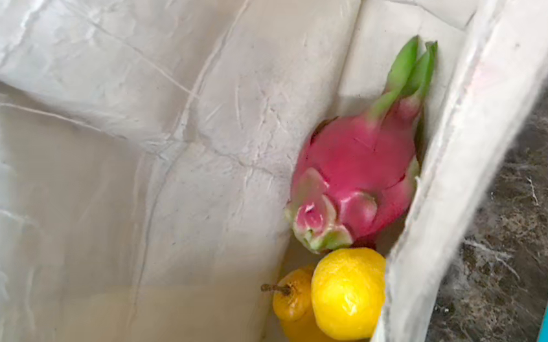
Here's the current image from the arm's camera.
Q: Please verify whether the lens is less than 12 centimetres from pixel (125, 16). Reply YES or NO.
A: NO
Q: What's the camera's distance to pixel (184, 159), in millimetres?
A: Close to 277 millimetres.
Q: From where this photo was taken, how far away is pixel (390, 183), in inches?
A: Looks like 11.3 inches.
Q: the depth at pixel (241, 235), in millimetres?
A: That's 326 millimetres.
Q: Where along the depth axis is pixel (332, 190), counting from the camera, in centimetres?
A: Roughly 28.5 centimetres.
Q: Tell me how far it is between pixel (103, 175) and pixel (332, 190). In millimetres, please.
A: About 125 millimetres.
